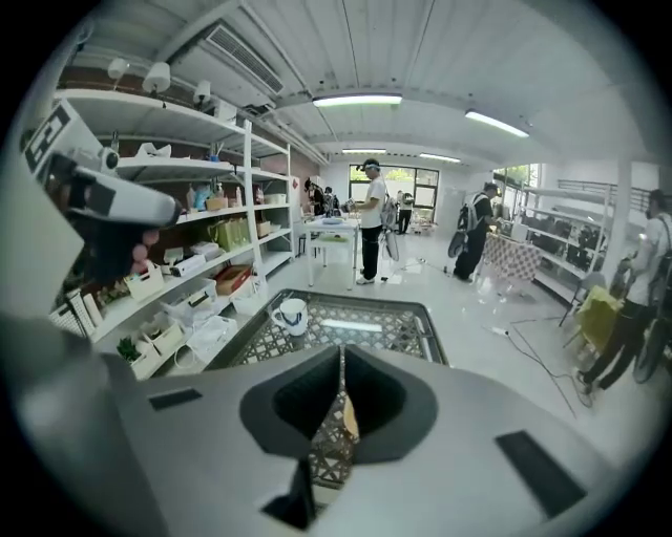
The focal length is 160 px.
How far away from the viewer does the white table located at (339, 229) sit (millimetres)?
Close to 1659 mm.
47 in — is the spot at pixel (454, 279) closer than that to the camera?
nope
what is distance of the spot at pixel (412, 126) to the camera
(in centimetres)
It's 267.8 cm away.
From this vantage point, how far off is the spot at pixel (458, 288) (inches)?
75.4 in, roughly.
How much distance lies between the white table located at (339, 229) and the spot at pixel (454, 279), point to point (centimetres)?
approx 193.7 cm
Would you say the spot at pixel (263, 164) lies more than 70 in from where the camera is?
yep
